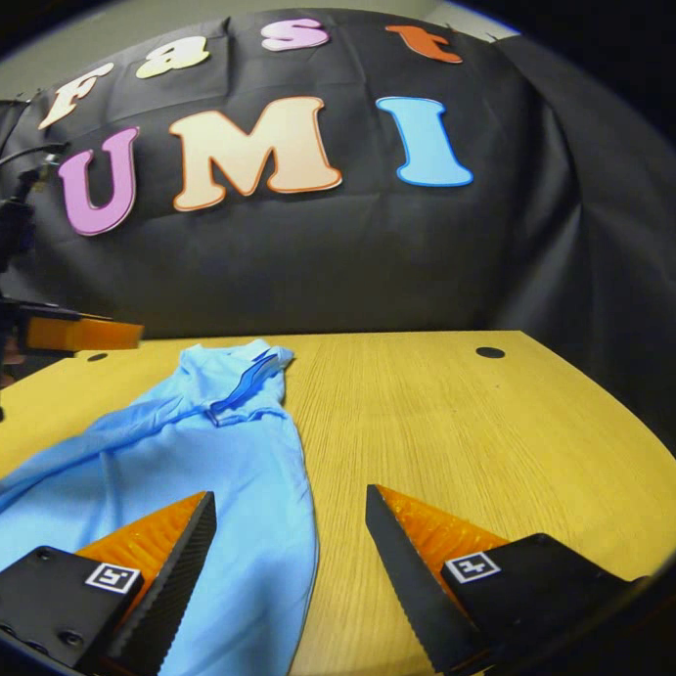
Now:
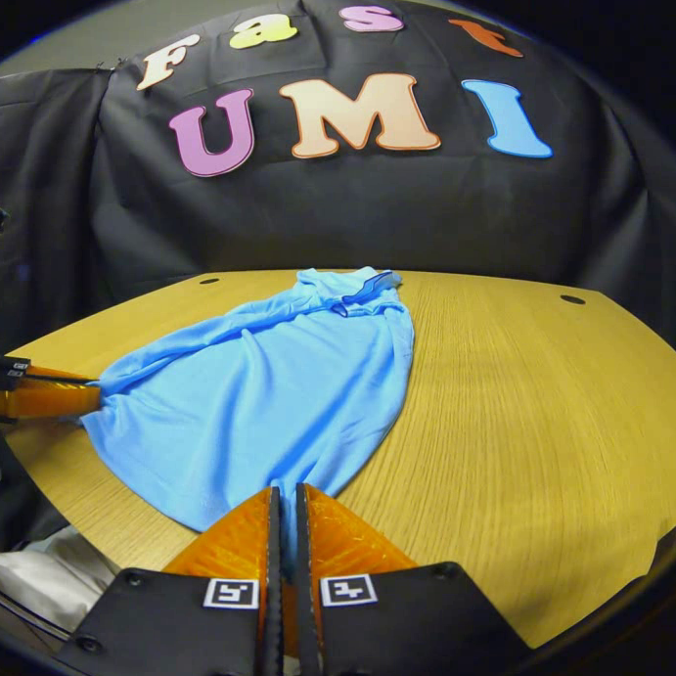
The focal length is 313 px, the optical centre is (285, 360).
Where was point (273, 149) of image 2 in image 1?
[155, 200]
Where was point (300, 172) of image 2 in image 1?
[184, 227]
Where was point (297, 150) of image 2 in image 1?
[180, 201]
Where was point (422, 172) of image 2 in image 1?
[319, 217]
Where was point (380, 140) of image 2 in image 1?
[272, 182]
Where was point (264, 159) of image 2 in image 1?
[147, 213]
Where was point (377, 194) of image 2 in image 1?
[266, 248]
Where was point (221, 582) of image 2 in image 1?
on the gripper
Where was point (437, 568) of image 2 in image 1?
on the gripper
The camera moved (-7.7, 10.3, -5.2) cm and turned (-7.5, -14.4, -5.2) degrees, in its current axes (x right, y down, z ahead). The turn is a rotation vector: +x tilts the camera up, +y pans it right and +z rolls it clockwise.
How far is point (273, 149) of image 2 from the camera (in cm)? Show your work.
Same point in image 1: (155, 200)
Lens distortion: too large to triangulate
Estimated depth ≈ 63.3 cm
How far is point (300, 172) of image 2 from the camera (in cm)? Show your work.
Same point in image 1: (184, 227)
Lens distortion: too large to triangulate
Estimated depth ≈ 65.3 cm
